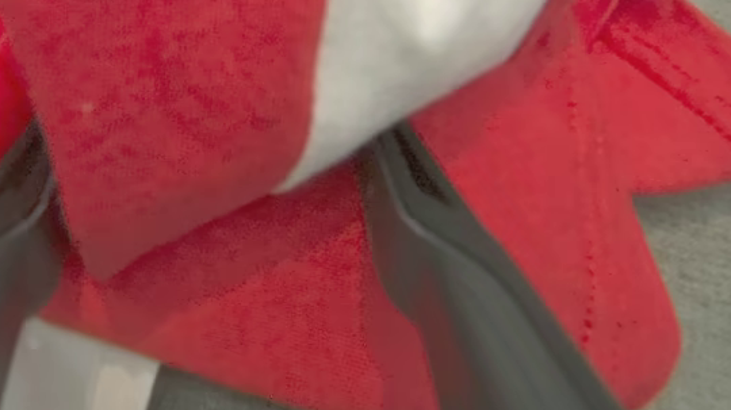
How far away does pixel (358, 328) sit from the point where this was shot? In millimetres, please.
About 107 mm.

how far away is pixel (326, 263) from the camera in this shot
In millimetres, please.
About 105 mm.

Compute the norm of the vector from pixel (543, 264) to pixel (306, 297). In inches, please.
About 1.5 in.

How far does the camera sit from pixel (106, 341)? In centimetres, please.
About 10.2 cm.

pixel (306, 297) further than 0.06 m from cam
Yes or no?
Yes.

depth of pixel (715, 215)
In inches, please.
About 6.4 in.

